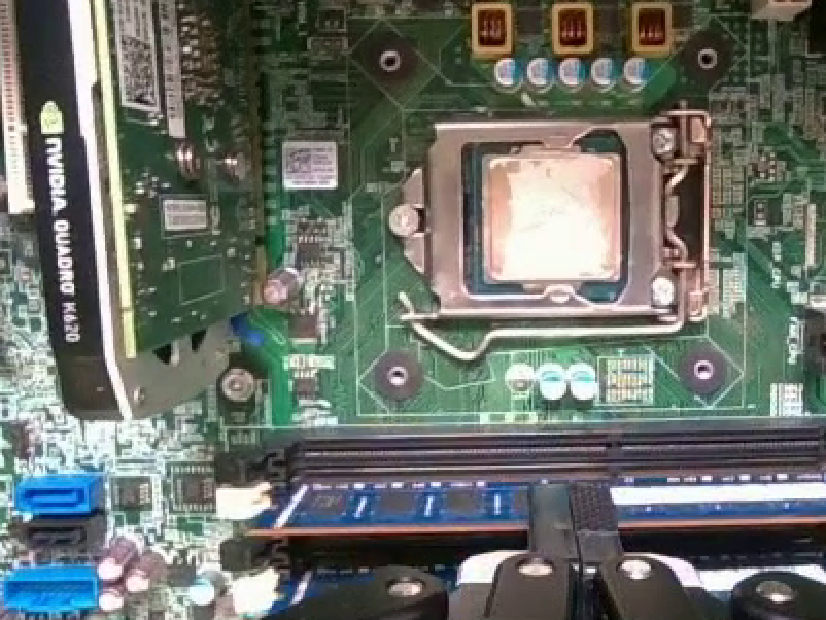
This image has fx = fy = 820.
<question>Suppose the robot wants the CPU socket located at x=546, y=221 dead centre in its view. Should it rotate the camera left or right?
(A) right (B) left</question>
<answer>A</answer>
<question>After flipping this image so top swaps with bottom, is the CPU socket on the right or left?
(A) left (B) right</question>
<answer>B</answer>
